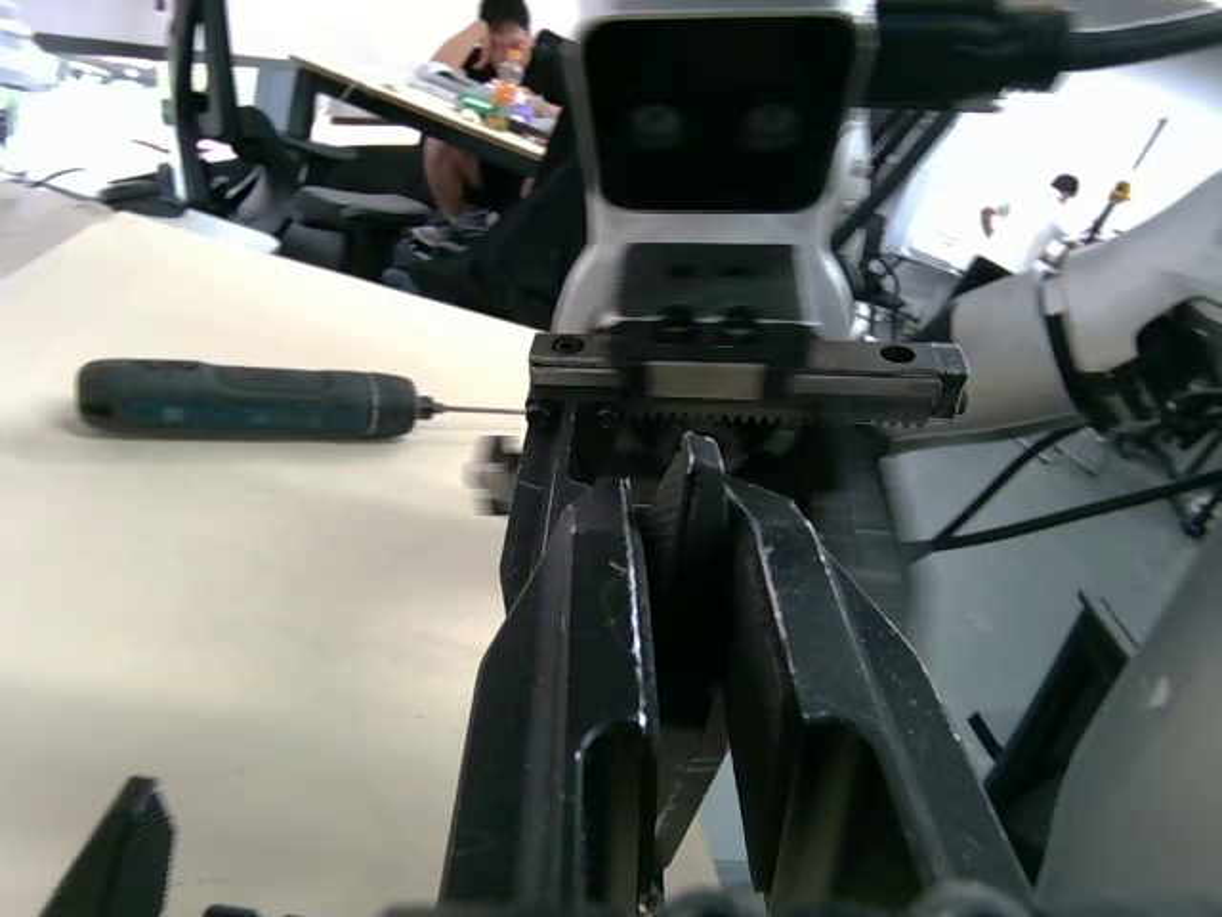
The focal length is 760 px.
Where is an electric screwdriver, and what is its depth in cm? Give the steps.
Position in the image: (251, 400)
Endpoints: (75, 397), (441, 404)
Span in the image = √((441 - 75)² + (404 - 397)²) = 366 px
Real span ≈ 19.2 cm
Distance = focal length · real span / span in the image = 760 · 19.2 / 366 = 39.9 cm
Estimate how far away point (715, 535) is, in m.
0.079
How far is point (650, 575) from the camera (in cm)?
8.1
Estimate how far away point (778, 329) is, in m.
0.131
